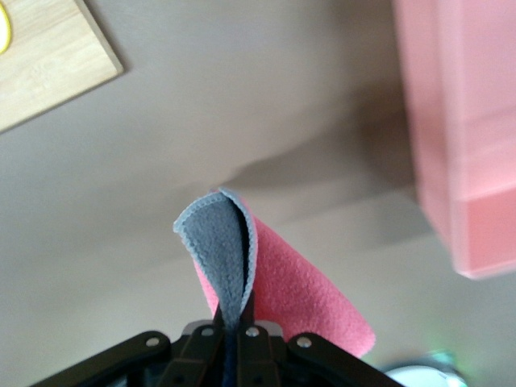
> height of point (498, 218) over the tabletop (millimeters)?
42
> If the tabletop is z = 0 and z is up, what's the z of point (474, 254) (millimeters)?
79
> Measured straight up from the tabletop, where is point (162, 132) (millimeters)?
0
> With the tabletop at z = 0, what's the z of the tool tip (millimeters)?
207
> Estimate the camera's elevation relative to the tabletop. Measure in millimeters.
315
